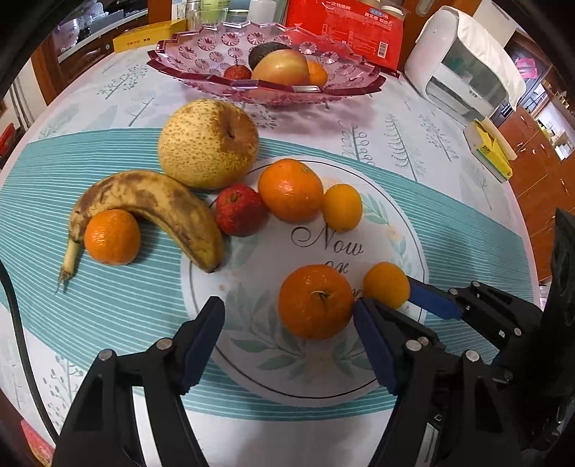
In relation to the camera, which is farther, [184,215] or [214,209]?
[214,209]

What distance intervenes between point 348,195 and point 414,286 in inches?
3.24

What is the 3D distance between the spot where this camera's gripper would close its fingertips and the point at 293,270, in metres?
0.03

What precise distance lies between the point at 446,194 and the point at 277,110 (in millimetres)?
238

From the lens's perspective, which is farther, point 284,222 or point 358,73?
point 358,73

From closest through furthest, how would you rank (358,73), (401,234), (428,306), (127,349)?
(127,349) → (428,306) → (401,234) → (358,73)

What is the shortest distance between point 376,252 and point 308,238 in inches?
2.33

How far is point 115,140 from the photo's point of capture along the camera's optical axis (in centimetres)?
16.4

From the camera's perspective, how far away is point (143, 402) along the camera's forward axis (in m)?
0.10

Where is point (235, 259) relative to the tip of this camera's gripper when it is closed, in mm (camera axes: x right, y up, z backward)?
(-34, 24, -16)

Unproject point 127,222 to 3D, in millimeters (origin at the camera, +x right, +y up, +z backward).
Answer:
(-99, 13, -112)

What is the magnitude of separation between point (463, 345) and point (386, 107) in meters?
0.35

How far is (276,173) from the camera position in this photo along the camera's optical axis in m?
0.14

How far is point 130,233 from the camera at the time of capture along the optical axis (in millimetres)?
113

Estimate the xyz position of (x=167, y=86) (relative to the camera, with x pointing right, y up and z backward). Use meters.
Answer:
(-0.162, 0.214, -0.212)

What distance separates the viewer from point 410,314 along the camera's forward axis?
15.7 centimetres

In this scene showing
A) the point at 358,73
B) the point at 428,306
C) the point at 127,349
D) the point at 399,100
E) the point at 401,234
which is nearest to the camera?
the point at 127,349

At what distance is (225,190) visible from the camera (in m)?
0.14

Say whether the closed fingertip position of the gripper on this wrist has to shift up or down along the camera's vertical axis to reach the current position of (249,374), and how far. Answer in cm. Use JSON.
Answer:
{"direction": "down", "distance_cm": 4.7}

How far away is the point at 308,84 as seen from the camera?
0.611 ft

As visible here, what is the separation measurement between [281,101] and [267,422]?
0.819 ft

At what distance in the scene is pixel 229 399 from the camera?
0.363 feet

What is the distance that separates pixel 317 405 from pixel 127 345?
133 mm

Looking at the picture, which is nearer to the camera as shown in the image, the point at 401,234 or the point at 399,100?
the point at 401,234

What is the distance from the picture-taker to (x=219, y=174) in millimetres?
126

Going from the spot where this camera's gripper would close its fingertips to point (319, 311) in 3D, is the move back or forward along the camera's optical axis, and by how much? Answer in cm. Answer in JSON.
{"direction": "back", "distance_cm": 2.2}

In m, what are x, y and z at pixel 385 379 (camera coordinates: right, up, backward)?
(0.037, -0.050, -0.064)
